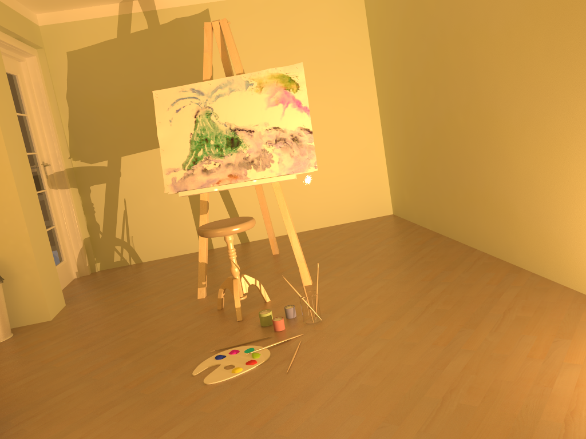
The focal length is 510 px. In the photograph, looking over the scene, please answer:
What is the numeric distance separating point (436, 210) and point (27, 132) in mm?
3502

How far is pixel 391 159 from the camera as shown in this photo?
500 centimetres

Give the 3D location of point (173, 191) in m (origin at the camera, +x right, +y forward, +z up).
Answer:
(-0.81, 3.43, 0.19)

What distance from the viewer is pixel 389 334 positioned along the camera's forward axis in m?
2.42

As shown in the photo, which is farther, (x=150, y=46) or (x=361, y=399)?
(x=150, y=46)

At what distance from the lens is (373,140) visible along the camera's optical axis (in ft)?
16.8

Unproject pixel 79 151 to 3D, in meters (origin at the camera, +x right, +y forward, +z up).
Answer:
(-2.00, 4.74, 0.64)

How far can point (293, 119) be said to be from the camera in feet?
10.9

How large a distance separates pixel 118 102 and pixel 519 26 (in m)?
3.51

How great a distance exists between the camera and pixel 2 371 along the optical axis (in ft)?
9.10

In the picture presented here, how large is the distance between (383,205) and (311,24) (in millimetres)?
1925

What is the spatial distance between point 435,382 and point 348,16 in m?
3.94

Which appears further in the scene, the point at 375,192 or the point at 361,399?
the point at 375,192

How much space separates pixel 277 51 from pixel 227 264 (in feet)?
6.93

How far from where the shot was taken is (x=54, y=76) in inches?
182

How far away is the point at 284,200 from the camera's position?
3386 mm

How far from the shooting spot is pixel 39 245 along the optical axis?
11.8 feet

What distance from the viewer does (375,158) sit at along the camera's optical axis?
515 cm

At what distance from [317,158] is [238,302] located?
246 cm

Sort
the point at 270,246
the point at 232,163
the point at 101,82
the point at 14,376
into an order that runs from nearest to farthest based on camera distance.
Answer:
the point at 14,376
the point at 232,163
the point at 270,246
the point at 101,82

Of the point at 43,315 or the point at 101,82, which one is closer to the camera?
the point at 43,315

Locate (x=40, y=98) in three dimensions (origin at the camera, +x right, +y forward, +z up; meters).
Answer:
(-2.26, 4.53, 1.09)

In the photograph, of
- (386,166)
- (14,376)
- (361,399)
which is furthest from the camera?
(386,166)
